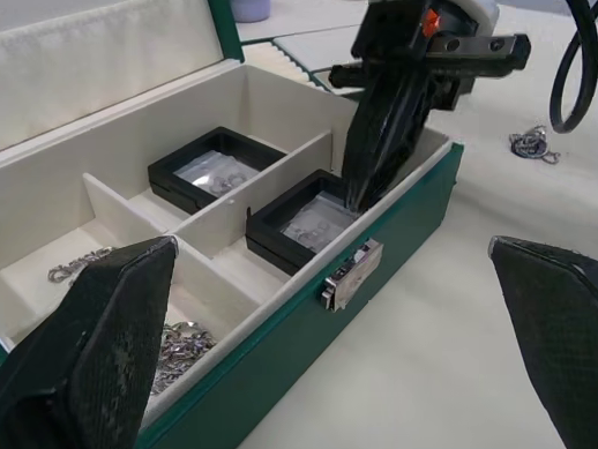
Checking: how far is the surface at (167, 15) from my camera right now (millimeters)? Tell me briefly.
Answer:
From the lens, the surface at (167, 15) is about 291 millimeters away.
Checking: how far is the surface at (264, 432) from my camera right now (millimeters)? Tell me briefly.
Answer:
From the lens, the surface at (264, 432) is about 186 millimeters away.
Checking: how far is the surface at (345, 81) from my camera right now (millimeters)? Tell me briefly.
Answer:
From the lens, the surface at (345, 81) is about 261 millimeters away.
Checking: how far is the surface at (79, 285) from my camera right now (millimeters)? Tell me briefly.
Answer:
From the lens, the surface at (79, 285) is about 71 millimeters away.
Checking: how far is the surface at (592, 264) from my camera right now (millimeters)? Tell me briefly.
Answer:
From the lens, the surface at (592, 264) is about 73 millimeters away.
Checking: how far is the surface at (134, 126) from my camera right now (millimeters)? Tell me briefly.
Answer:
From the lens, the surface at (134, 126) is about 268 millimeters away.
